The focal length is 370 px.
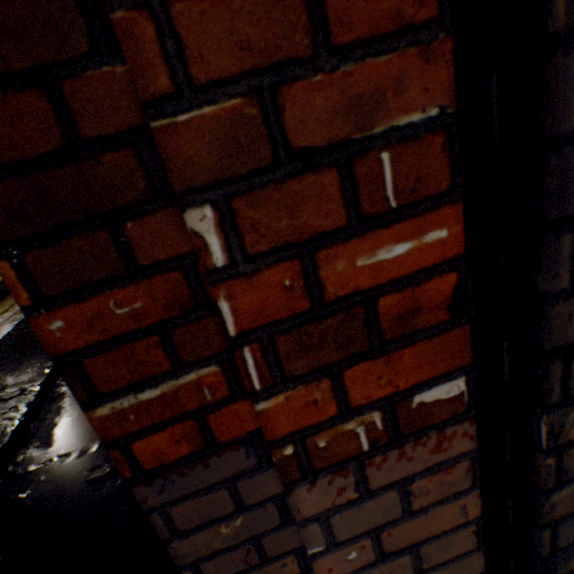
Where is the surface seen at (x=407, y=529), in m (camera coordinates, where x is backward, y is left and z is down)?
(-0.69, -0.23, 0.47)

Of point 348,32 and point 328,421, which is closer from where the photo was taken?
point 348,32

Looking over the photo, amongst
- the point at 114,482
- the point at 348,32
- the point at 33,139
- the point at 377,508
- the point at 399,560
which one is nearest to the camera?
the point at 348,32

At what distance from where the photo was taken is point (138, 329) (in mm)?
612

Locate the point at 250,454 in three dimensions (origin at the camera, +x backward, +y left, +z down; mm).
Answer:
(-740, 76, 347)

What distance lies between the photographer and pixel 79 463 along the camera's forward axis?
11.1ft

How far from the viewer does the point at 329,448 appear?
1.92 feet

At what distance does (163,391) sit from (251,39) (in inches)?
21.2

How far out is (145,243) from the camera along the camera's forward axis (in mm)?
580

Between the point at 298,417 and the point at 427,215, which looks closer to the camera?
the point at 427,215

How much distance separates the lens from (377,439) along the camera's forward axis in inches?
23.9

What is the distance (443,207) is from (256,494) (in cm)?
67

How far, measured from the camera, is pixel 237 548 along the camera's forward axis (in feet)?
2.64

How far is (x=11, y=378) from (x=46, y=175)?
631cm

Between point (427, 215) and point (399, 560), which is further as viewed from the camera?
point (399, 560)

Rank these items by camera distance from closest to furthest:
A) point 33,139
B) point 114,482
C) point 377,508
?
1. point 33,139
2. point 377,508
3. point 114,482

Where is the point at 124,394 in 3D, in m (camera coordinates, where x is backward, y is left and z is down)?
(-0.64, 0.29, 0.19)

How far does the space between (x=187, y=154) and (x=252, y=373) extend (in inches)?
11.4

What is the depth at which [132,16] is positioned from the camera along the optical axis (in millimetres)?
376

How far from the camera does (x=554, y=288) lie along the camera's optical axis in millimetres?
485

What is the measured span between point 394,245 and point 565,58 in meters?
0.24

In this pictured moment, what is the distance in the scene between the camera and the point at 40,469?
345cm

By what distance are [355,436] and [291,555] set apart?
50cm
